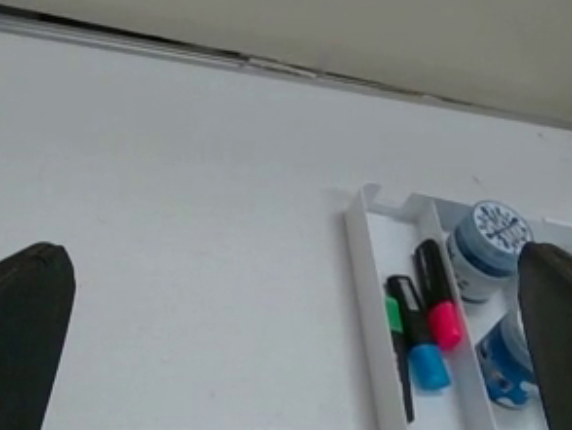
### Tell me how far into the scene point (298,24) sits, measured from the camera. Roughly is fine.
0.81 m

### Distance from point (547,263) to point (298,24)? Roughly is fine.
0.71 m

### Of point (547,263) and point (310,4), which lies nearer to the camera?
point (547,263)

